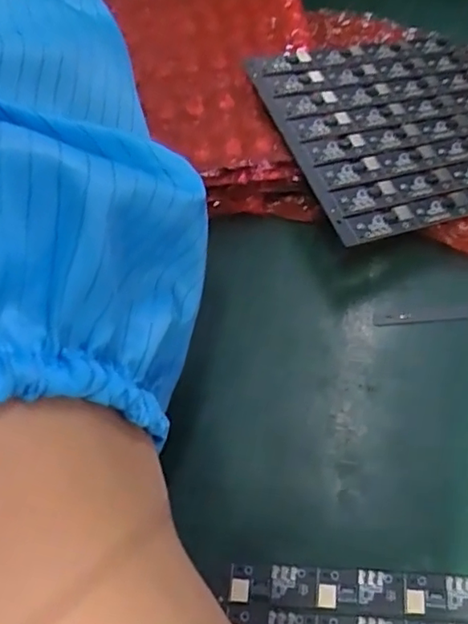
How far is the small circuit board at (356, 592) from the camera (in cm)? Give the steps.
Opposite edges: (319, 583), (404, 589)
Physical span: about 2.4 cm
Span in pixels = sqrt((404 - 319)^2 + (589 - 583)^2) = 85 px
Focal length: about 590 px
Distance = focal length * physical span / span in pixels = 590 * 2.4 / 85 = 16.7 cm
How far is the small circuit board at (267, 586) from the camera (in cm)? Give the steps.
Opposite edges: (229, 582), (316, 590)
Physical span: about 2.5 cm
Span in pixels = sqrt((316 - 229)^2 + (590 - 582)^2) = 87 px
Distance = focal length * physical span / span in pixels = 590 * 2.5 / 87 = 17.0 cm
